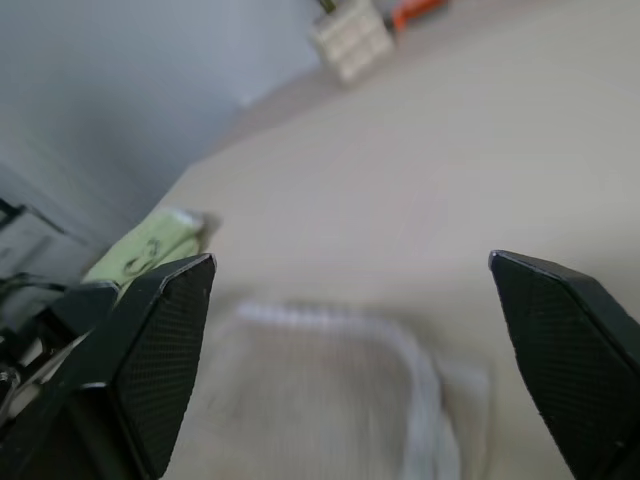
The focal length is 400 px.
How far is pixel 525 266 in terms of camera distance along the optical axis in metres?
0.09

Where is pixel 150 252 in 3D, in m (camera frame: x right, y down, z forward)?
(-0.191, 0.019, 0.448)

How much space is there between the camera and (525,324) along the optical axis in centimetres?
8.6

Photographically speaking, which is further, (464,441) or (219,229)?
(219,229)

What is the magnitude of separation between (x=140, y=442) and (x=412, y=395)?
127 mm

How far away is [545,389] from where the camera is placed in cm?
7.8

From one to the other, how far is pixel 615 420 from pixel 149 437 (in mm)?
73

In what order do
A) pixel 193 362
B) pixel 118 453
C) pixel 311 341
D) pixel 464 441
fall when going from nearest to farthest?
1. pixel 118 453
2. pixel 193 362
3. pixel 464 441
4. pixel 311 341

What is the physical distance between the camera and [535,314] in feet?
0.27

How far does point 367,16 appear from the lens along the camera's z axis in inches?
19.70

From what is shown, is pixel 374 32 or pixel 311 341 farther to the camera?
pixel 374 32

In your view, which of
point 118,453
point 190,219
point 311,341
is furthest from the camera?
point 190,219

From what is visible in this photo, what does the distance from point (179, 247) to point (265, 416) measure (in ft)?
0.89

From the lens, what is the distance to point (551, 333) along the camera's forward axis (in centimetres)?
7.6

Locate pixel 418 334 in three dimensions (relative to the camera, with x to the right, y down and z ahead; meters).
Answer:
(0.046, 0.045, 0.182)

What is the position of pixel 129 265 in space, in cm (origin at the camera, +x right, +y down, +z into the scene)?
(-22.0, 3.4, 45.6)

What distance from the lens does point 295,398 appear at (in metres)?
0.20

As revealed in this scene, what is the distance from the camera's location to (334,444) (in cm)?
17.1

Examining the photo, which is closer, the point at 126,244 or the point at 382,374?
the point at 382,374

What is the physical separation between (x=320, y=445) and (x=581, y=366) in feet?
0.45

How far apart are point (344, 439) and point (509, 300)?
0.366ft

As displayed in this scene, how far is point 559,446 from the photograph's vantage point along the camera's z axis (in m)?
0.07
